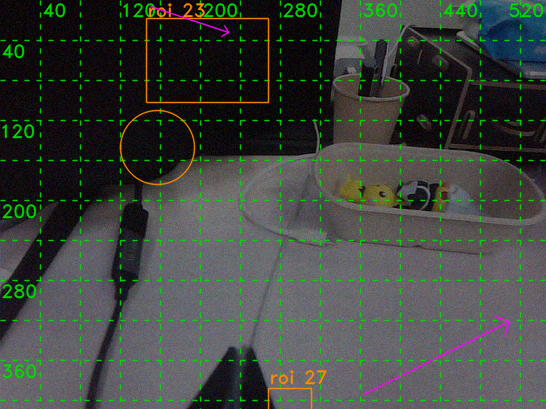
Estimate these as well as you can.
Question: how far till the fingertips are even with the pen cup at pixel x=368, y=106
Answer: around 30.1 cm

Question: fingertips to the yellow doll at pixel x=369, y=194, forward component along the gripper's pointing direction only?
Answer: around 24.2 cm

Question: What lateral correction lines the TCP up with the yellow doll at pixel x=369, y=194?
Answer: right by 8.6 cm

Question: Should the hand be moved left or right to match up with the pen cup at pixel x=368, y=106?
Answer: right

